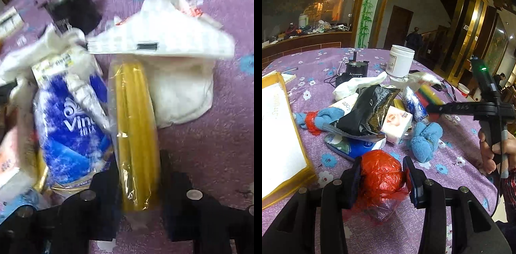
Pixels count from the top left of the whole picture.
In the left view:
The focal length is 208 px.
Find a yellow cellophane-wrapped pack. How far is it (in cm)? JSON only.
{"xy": [136, 133], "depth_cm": 9.4}
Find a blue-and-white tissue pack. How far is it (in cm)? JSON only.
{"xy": [72, 127], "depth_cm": 11.7}
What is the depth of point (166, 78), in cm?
13.4
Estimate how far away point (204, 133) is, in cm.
13.3
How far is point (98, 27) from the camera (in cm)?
24.7
